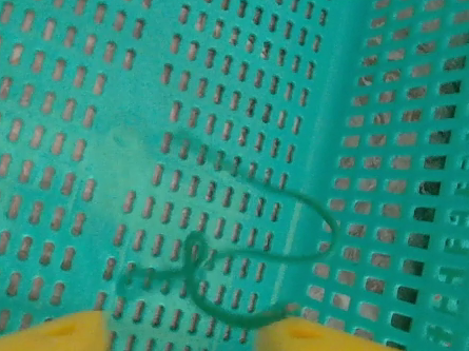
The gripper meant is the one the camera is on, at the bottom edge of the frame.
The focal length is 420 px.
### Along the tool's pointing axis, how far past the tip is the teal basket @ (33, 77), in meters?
0.10m

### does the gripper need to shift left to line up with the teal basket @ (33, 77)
yes

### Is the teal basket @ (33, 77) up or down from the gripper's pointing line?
up

